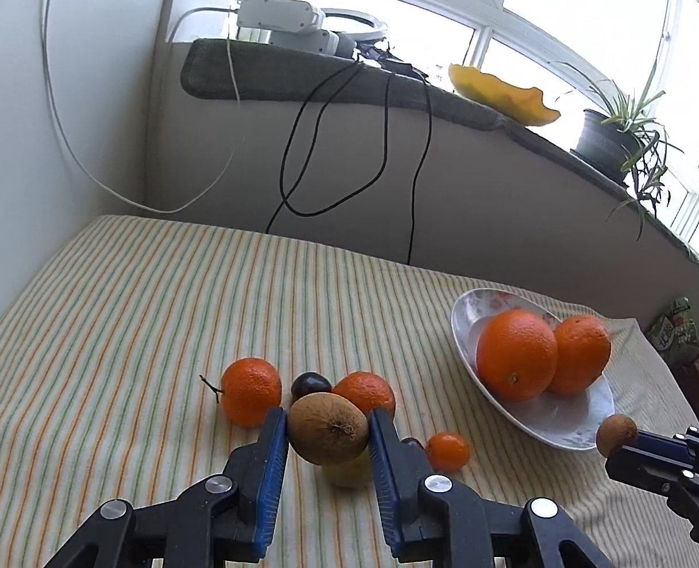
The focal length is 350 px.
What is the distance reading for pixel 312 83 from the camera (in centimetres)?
38.5

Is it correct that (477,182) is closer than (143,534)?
No

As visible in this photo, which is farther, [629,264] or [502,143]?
[629,264]

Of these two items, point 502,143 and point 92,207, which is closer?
point 92,207

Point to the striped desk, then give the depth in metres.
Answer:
[105, 358], 0.180 metres

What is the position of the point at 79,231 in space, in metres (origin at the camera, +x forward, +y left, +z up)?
(0.280, 0.272, 0.063)

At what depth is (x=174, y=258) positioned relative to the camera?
27.8 centimetres

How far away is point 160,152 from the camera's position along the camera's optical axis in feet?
1.34

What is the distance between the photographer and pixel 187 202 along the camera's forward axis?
45.0cm

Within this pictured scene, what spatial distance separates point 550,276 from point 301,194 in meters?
0.46

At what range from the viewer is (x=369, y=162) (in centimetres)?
44.6

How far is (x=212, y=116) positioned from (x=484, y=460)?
1.520ft

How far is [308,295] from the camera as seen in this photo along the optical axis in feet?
0.94

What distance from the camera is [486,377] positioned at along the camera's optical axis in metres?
0.22

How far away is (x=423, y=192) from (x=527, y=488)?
1.296 feet

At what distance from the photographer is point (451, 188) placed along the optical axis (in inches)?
18.80

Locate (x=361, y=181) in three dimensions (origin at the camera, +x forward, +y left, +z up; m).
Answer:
(0.460, -0.017, 0.137)

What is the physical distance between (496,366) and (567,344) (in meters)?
0.08
